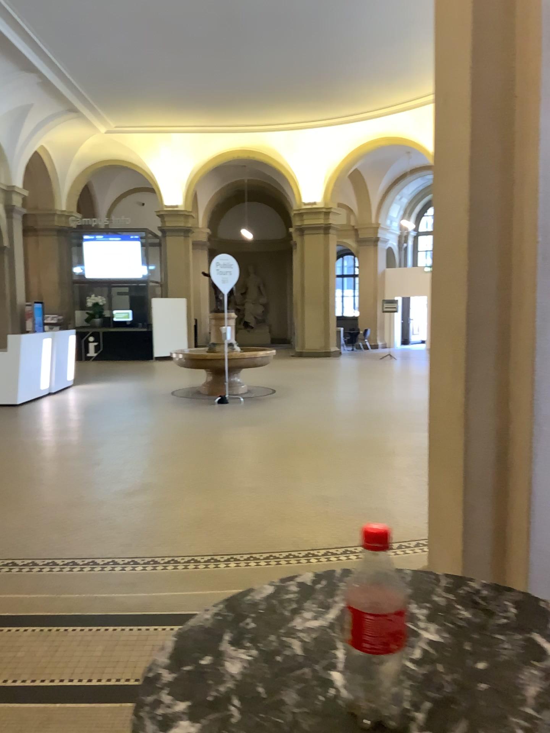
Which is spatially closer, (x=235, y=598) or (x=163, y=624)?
(x=235, y=598)

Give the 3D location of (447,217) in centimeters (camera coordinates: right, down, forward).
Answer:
(70, -57, 248)

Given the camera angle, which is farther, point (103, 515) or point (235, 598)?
point (103, 515)

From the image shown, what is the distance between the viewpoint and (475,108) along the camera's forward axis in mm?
2312

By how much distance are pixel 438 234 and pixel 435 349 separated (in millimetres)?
487

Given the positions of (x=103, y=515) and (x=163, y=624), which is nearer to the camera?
(x=163, y=624)

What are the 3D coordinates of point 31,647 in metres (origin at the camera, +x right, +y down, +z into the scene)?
(-1.11, 1.32, 2.81)

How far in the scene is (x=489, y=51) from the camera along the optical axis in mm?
2295

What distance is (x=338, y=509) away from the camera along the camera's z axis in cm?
456

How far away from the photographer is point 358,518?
14.5ft

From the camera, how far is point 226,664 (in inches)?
29.8

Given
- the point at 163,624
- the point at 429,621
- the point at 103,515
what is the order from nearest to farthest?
1. the point at 429,621
2. the point at 163,624
3. the point at 103,515

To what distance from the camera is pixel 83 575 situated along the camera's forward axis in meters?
3.57

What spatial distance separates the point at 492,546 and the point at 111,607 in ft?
6.34

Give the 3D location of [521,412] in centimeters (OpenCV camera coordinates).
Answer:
(92, 20, 228)

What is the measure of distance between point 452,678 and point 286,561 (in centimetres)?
320

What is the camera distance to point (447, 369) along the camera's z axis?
8.48 feet

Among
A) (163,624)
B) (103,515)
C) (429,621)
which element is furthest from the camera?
(103,515)

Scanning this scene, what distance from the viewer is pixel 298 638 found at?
0.81 m

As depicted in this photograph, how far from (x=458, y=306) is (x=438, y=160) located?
65 centimetres

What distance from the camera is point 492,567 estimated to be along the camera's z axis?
8.11 feet

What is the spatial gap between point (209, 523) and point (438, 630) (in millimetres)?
3657

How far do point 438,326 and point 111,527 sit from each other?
281 centimetres
